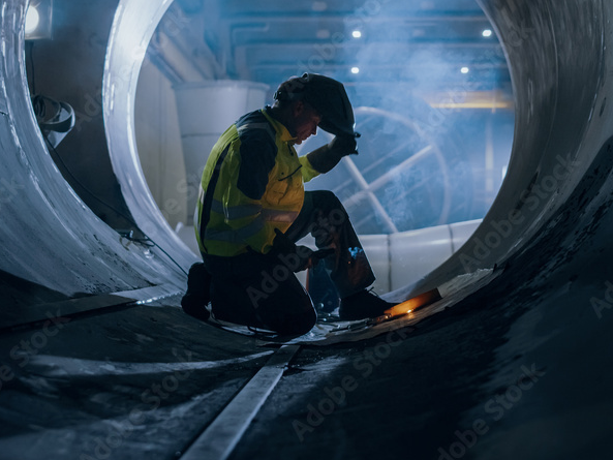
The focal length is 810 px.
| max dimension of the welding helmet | 40 centimetres |
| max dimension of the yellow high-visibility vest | 61 centimetres |
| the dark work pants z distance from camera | 336 centimetres |
